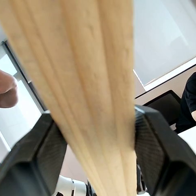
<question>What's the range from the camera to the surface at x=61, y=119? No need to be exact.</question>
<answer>6 cm.</answer>
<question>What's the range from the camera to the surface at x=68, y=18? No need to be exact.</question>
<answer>5 cm.</answer>
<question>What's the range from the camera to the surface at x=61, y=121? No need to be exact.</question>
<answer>6 cm.</answer>
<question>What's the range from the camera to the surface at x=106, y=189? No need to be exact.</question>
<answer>10 cm.</answer>
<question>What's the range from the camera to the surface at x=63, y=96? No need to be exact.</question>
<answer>6 cm.</answer>
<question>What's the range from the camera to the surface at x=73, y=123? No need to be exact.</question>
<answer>6 cm.</answer>
